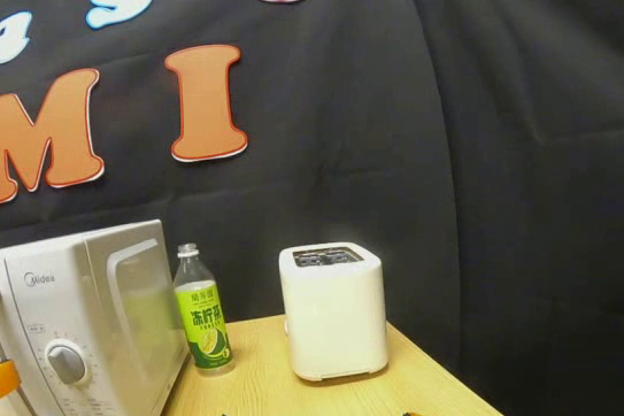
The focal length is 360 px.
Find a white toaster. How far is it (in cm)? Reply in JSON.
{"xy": [332, 310], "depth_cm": 42.7}
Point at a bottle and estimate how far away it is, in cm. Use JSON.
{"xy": [200, 325], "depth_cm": 50.2}
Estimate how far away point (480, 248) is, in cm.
75.7
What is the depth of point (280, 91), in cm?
71.3
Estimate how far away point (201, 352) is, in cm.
51.0
